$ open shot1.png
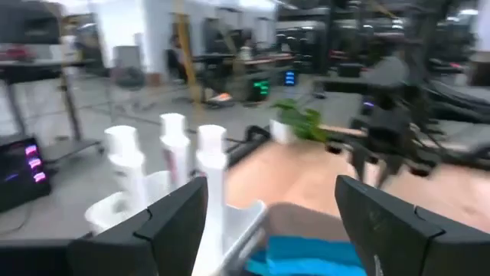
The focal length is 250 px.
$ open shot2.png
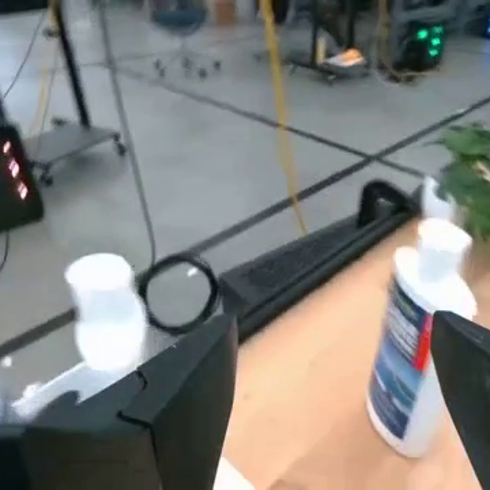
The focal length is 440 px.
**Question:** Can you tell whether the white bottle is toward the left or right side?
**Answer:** right

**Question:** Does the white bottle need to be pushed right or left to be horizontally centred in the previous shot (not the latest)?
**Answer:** right

